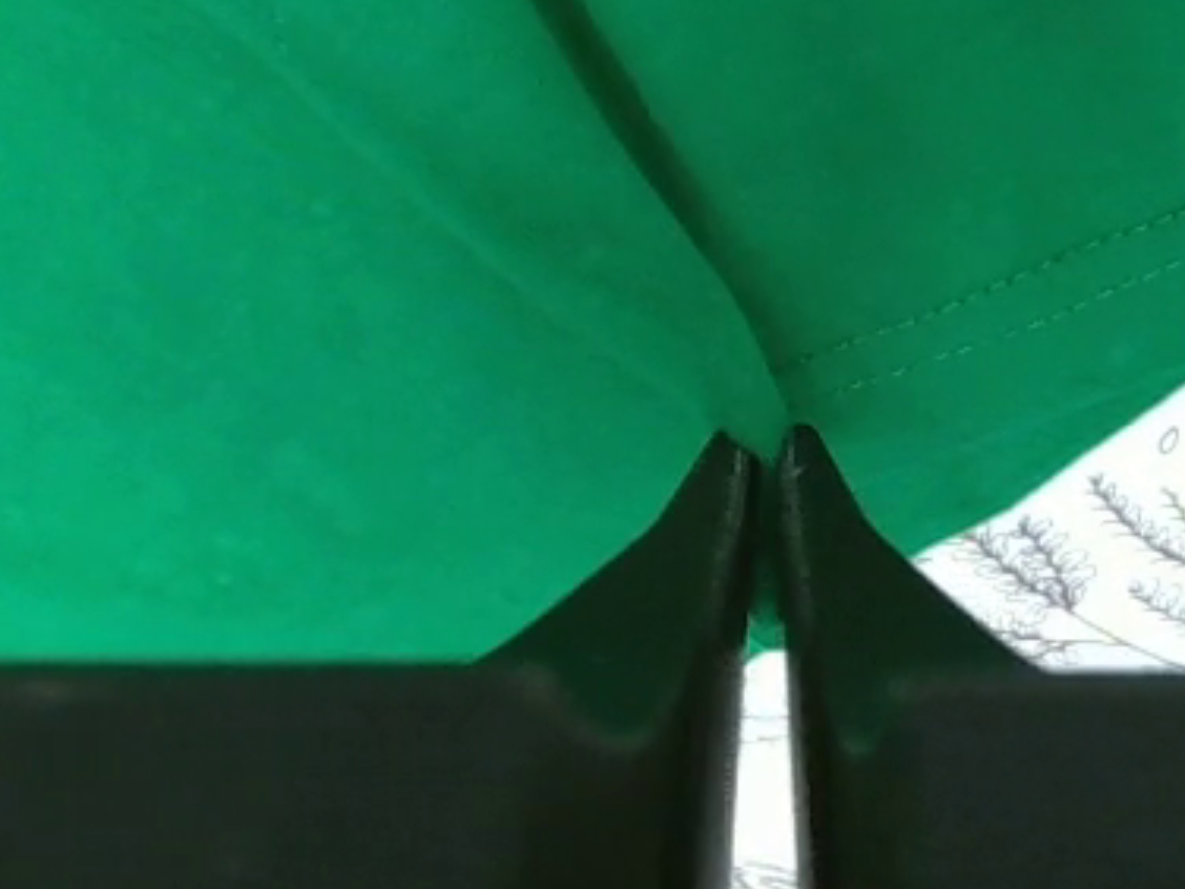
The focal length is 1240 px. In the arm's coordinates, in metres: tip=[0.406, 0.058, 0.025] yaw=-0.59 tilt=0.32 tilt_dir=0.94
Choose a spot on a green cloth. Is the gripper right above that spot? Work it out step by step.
Green cloth: at (436, 20)
Spot straight below the gripper: (765, 400)
Error right in the image ≈ -0.032 m
Error up in the image ≈ 0.053 m
Image right, in the arm's axes = (cos(yaw), sin(yaw)) = (cos(-0.59), sin(-0.59)) = (0.831, -0.556)
Image up, in the arm's axes = (-sin(yaw), cos(yaw)) = (0.556, 0.831)
Move = error right × image right + error up × image up = -0.032 × (0.831, -0.556) + 0.053 × (0.556, 0.831) = (0.003, 0.062) m
Goal = tip + move = (0.406, 0.058) + (0.003, 0.062) = (0.409, 0.120) m
Length of the move = √(0.003² + 0.062²) = 0.062 m
Lined up (within 0.02 m)? 0.062 ≥ 0.02, so no
